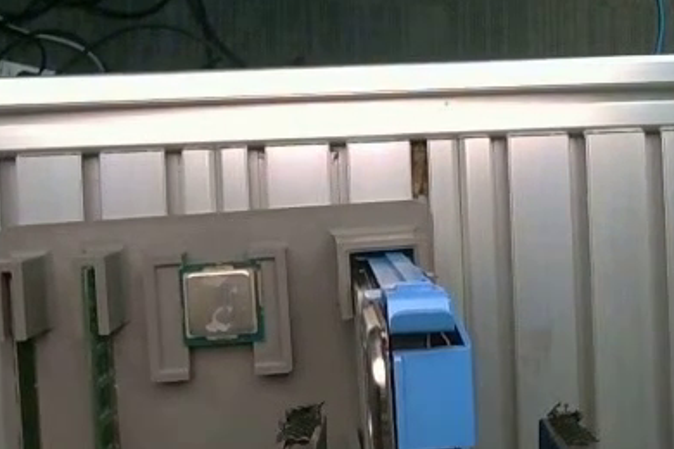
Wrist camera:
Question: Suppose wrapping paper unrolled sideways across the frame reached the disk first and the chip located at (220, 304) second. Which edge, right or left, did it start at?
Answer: right

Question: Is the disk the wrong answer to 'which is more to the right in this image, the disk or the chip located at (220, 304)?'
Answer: no

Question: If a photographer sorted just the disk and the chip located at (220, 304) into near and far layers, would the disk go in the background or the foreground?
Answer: the foreground

